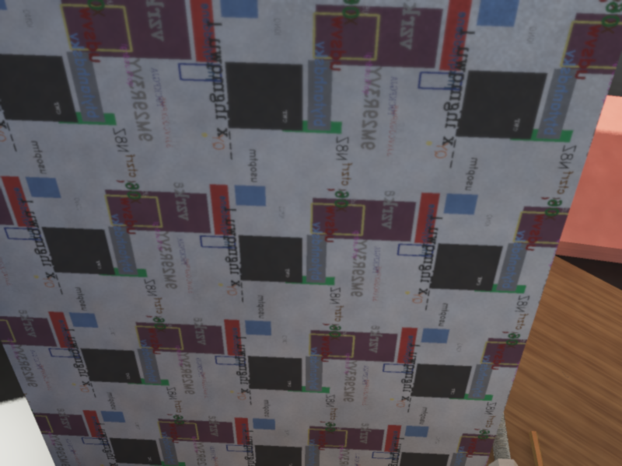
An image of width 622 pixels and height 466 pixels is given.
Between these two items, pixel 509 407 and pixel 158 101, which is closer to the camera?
pixel 158 101

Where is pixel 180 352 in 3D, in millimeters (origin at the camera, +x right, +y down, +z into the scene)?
(-49, 45, 294)

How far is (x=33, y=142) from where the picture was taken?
0.743ft

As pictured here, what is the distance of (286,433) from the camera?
1.083ft

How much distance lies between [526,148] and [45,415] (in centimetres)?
22.9

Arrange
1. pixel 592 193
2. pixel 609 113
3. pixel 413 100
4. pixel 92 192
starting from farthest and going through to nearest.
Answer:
pixel 609 113, pixel 592 193, pixel 92 192, pixel 413 100

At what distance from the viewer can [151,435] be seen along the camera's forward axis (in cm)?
33.6

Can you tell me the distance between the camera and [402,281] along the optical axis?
0.854ft

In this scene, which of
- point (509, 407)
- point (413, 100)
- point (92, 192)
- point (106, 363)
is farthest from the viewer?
point (509, 407)

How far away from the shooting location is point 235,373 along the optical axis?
0.301 m

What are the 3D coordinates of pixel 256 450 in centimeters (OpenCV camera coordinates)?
(-2.4, 9.5, 34.1)

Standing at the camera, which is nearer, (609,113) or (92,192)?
(92,192)

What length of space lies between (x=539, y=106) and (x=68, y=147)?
5.27 inches

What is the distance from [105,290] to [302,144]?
9.6 centimetres

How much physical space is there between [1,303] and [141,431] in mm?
90

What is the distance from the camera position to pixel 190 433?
1.095 feet

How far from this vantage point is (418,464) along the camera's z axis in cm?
34.2

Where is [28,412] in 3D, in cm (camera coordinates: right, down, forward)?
(-14.5, 9.2, 39.9)

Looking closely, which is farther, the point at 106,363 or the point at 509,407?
the point at 509,407

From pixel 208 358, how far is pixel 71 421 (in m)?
0.080

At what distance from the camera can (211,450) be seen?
34.3 centimetres

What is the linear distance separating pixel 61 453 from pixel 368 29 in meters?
0.251

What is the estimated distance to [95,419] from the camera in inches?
12.98
